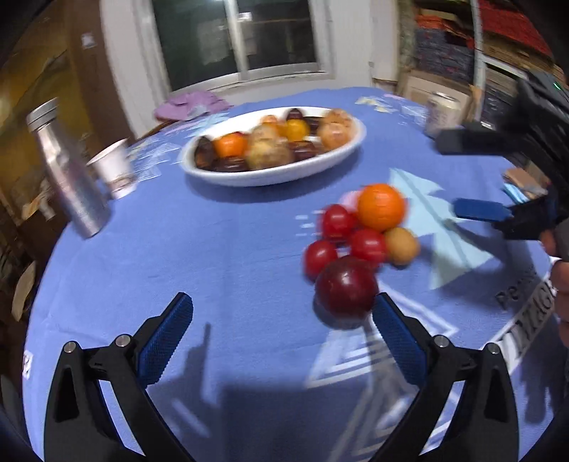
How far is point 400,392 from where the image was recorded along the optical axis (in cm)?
9.0

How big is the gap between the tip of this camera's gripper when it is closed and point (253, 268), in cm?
4.5

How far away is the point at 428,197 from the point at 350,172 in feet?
0.319

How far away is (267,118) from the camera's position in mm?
322

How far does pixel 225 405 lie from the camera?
9.9 cm

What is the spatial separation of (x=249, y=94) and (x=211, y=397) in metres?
1.460

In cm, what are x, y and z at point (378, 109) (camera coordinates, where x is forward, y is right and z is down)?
(41.0, 22.4, -28.8)

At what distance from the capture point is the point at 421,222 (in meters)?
0.178

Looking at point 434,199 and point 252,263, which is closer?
point 252,263

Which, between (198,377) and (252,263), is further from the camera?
(252,263)

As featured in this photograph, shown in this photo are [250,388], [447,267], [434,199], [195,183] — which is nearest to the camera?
[250,388]

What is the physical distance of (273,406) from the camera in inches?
3.85

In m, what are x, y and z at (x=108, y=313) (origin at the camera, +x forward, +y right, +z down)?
(0.147, -0.161, 0.075)

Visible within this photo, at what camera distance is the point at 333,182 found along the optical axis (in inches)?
9.20

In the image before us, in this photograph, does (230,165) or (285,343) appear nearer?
(285,343)

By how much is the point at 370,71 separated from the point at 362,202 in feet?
5.184

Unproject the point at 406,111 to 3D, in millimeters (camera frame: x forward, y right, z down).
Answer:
(404, 302, -296)

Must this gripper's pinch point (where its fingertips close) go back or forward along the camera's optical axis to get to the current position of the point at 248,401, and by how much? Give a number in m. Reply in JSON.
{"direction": "back", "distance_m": 0.030}

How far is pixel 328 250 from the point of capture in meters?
0.143

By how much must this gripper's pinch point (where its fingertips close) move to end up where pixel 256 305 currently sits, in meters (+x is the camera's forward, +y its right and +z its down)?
(0.016, -0.017, 0.015)

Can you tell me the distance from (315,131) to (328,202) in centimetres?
15.4

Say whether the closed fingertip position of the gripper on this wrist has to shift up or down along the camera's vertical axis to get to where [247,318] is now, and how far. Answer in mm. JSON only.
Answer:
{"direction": "down", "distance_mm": 23}

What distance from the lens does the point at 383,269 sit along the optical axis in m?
0.152

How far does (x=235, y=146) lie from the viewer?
24.8 centimetres

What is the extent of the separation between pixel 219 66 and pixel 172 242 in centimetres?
145.7

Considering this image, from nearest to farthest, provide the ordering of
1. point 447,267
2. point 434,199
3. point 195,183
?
1. point 447,267
2. point 434,199
3. point 195,183

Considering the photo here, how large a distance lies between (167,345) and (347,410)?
10.2cm
